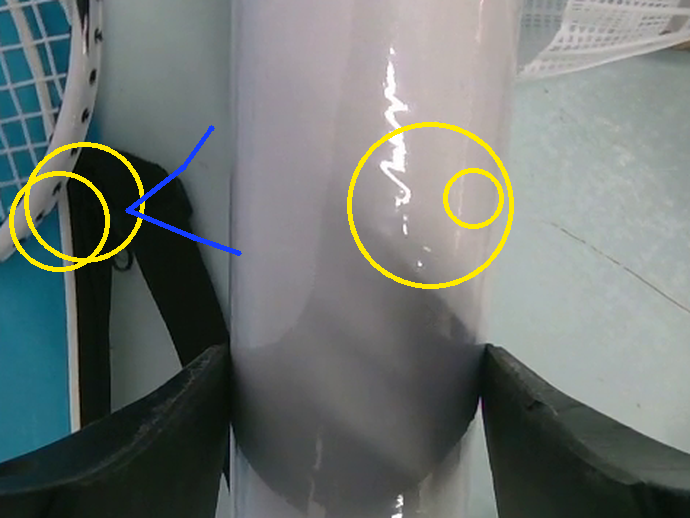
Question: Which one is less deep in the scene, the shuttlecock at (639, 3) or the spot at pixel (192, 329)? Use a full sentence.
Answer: From the camera's viewpoint, the closer of the shuttlecock at (639, 3) and the spot at pixel (192, 329) is the shuttlecock at (639, 3).

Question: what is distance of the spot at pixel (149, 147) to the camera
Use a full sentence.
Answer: In camera coordinates, the spot at pixel (149, 147) has a depth of 18.7 cm.

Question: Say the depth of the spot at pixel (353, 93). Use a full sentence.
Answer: Measured from the camera, the spot at pixel (353, 93) is 11.2 cm away.

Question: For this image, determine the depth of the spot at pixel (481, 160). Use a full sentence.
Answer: The spot at pixel (481, 160) lies at roughly 12.3 cm from the camera.

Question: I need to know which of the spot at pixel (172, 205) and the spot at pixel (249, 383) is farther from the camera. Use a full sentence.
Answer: Of the spot at pixel (172, 205) and the spot at pixel (249, 383), the one sitting further away is the spot at pixel (172, 205).

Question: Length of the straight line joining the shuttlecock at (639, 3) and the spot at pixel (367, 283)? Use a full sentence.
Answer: The spot at pixel (367, 283) lies at a distance from the shuttlecock at (639, 3) of about 9.1 cm.

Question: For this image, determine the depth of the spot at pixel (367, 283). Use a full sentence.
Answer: Seen from the camera, the spot at pixel (367, 283) lies at a depth of 11.5 cm.

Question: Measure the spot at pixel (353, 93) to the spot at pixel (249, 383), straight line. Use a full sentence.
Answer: The spot at pixel (249, 383) lies at a distance from the spot at pixel (353, 93) of about 6.4 cm.

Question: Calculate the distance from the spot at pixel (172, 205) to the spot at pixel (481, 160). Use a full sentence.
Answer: A string stretched from the spot at pixel (172, 205) to the spot at pixel (481, 160) would measure 10.6 cm.

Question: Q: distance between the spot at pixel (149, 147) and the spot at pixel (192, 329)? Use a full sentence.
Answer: The 3D distance between the spot at pixel (149, 147) and the spot at pixel (192, 329) comes to 6.1 cm.

